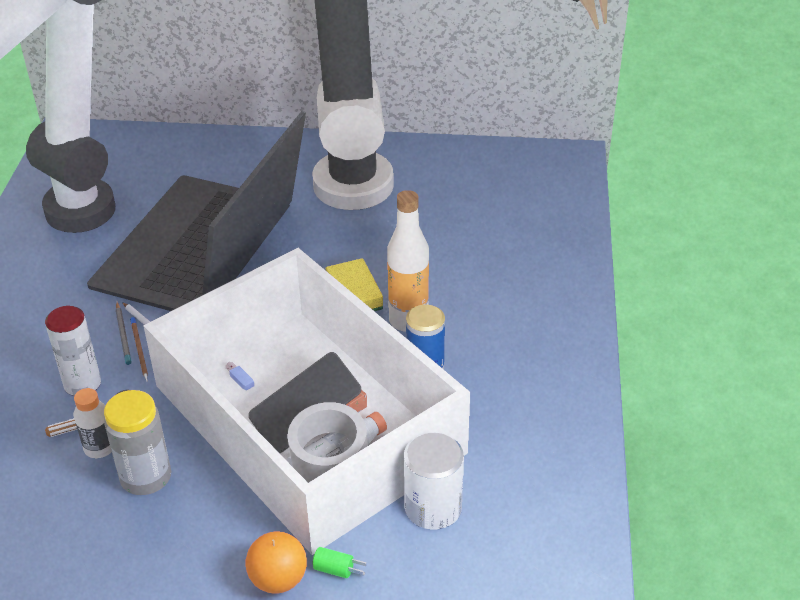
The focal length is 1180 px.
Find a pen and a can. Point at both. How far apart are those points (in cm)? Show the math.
Pen: at (139, 348), depth: about 174.6 cm
Can: at (433, 480), depth: about 143.4 cm
Offset in the image plane: about 45.0 cm
Depth offset = 174.6 - 143.4 = 31.2 cm
Distance = sqrt(offset in the image plane^2 + depth offset^2) = sqrt(45.0^2 + 31.2^2) = 54.8 cm
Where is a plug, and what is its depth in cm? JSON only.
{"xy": [240, 376], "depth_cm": 169.1}
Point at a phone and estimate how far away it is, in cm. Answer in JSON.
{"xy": [302, 396], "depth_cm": 160.9}
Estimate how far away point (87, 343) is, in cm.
163.5
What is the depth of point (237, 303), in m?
1.70
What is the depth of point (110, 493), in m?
1.55
